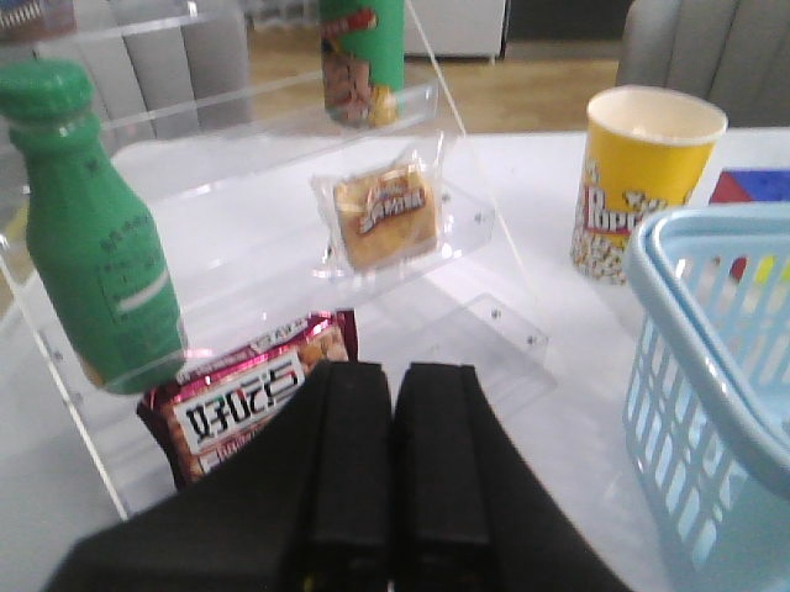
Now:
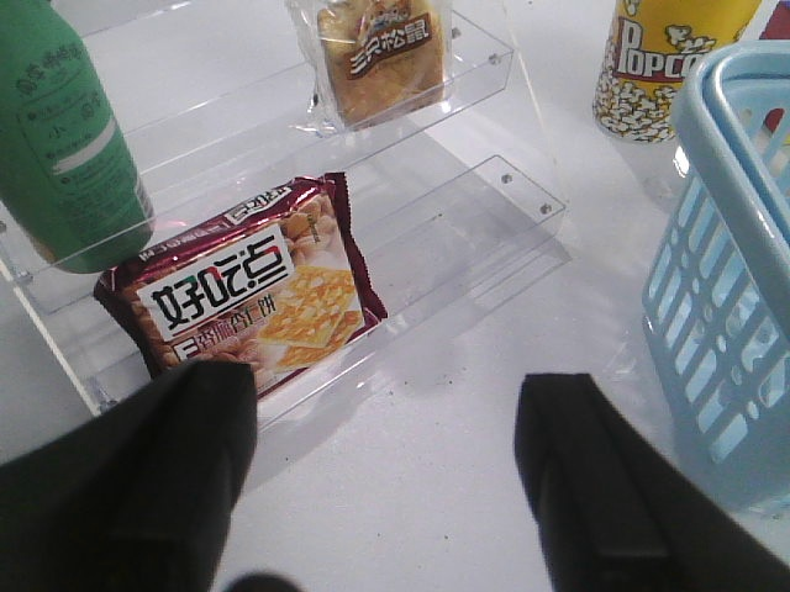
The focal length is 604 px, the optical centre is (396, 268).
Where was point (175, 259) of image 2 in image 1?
[208, 382]
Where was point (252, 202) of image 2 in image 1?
[274, 333]
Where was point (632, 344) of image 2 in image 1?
[617, 466]
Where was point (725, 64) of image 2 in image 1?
[662, 225]
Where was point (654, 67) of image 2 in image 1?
[618, 223]
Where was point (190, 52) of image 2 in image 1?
[220, 210]
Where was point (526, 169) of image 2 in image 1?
[513, 306]
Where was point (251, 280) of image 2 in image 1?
[270, 400]
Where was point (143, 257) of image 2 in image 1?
[180, 380]
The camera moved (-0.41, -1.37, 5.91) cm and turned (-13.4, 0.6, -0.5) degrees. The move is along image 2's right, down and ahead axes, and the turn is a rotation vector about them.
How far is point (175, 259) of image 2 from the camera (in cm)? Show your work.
Match in image 1: (208, 382)
Lens distortion: small
Without the rotation = (208, 382) rotated by (13.4, -0.6, 0.5) degrees = (204, 238)
Disparity in x = 204 − 175 = 29 px
Pixels from centre = 204 − 396 = -192 px
Depth = (focal length × move right − pixels from centre × move ahead) / disparity = (604 × (-0.41) − (-192) × 5.91) / 29 = (-247.64 − (-1134.72)) / 29 = 887.08 / 29 = 30.6 cm
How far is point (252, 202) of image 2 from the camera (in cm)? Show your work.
Match in image 1: (274, 333)
Lens distortion: small
Without the rotation = (274, 333) rotated by (13.4, -0.6, 0.5) degrees = (267, 190)
Disparity in x = 267 − 252 = 15 px
Pixels from centre = 267 − 396 = -129 px
Depth = (focal length × move right − pixels from centre × move ahead) / disparity = (604 × (-0.41) − (-129) × 5.91) / 15 = (-247.64 − (-762.39)) / 15 = 514.75 / 15 = 34.3 cm
